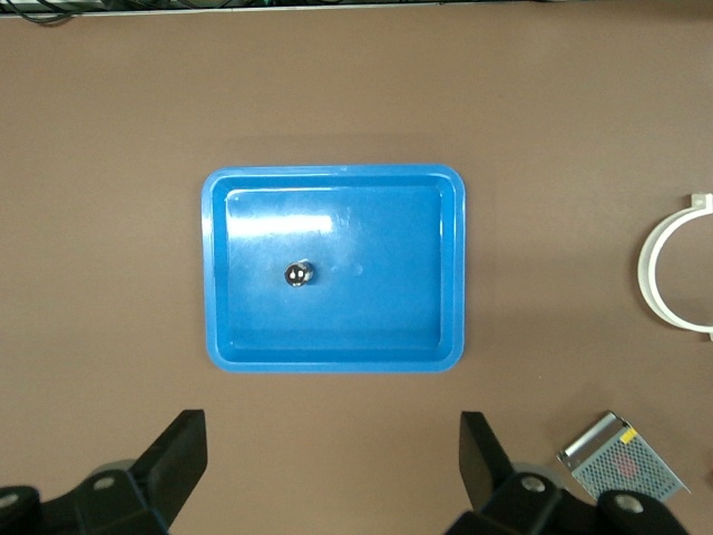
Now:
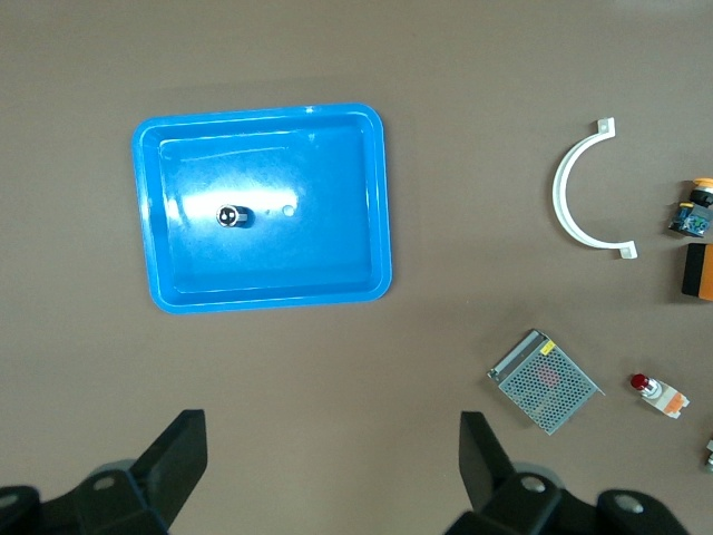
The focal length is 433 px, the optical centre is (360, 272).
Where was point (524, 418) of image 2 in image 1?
hidden
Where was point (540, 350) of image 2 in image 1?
[620, 437]
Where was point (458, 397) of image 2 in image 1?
hidden
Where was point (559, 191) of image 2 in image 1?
[648, 266]
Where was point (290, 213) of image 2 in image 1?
[357, 273]
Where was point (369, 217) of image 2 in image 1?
[442, 283]
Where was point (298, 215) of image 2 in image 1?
[366, 276]
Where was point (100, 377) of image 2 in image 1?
[145, 430]
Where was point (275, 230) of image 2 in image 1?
[341, 289]
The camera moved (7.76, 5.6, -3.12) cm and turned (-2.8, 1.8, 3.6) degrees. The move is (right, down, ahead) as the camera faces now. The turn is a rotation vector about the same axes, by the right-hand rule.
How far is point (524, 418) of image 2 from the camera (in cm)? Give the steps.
Same point in image 1: hidden, so can't triangulate
Estimated depth: about 65.4 cm
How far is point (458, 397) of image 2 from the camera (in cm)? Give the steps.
Same point in image 1: hidden, so can't triangulate
Estimated depth: about 64.8 cm
